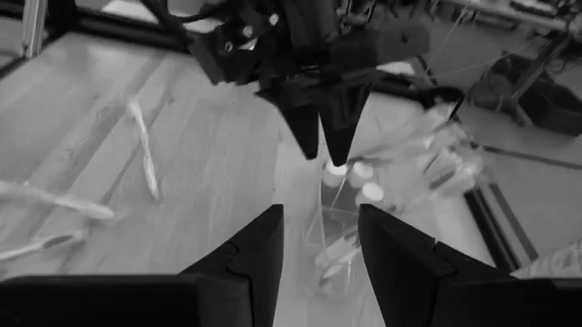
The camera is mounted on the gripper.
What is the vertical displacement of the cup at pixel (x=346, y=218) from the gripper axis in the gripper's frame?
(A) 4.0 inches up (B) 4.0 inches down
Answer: B
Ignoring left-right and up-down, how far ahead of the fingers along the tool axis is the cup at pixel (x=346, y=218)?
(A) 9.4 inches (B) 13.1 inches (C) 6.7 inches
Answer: C
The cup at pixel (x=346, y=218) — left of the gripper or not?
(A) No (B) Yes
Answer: A
